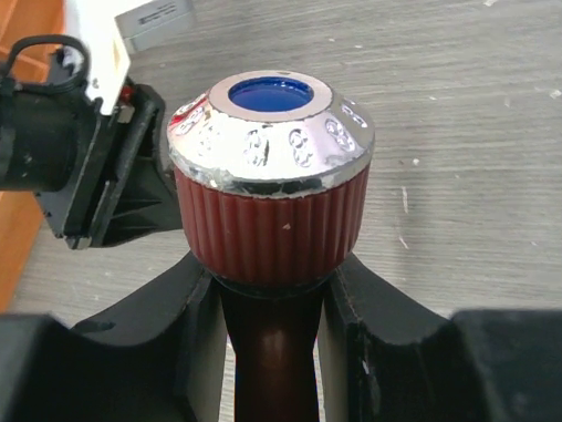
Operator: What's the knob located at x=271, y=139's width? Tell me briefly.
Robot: Roughly 0.035 m.
